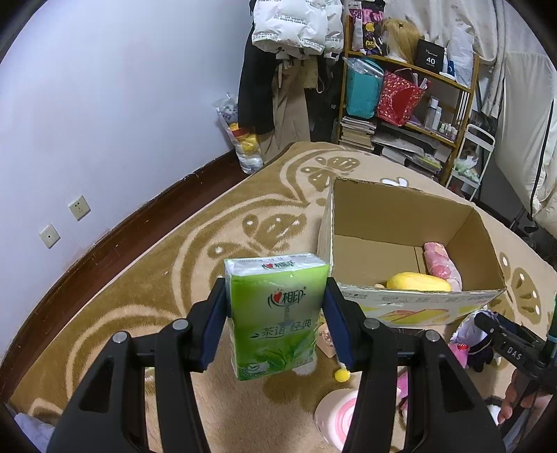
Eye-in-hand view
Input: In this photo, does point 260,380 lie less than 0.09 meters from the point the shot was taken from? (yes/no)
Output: no
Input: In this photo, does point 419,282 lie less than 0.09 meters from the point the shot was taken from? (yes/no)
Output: no
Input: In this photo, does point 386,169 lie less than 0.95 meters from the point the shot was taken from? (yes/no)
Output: yes
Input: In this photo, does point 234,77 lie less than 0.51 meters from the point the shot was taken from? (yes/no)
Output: no
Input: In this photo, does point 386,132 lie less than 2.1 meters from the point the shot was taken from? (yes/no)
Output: yes
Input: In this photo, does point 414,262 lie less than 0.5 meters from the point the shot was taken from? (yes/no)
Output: yes
